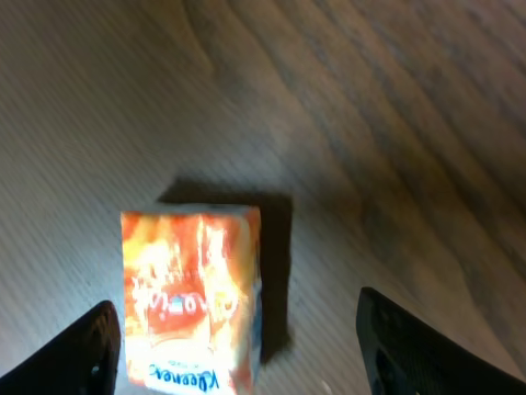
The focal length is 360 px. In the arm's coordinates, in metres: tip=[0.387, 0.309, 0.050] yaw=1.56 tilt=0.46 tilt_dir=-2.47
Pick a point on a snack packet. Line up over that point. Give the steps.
Snack packet: at (189, 241)
Where the gripper would land: (254, 290)
Error right in the picture: about -0.021 m
Error up in the picture: about 0.017 m
Picture right, in the arm's axes = (cos(yaw), sin(yaw)) = (cos(1.56), sin(1.56)) = (0.011, 1.000)
Picture up, in the arm's axes = (-sin(yaw), cos(yaw)) = (-1.000, 0.011)
Move = error right * picture right + error up * picture up = -0.021 * (0.011, 1.000) + 0.017 * (-1.000, 0.011) = (-0.017, -0.021) m
New position = tip + move = (0.387, 0.309) + (-0.017, -0.021) = (0.370, 0.288) m
Length of the move = sqrt((-0.017)^2 + (-0.021)^2) = 0.027 m
Already lined up (within 0.02 m)? 0.027 >= 0.02, so no
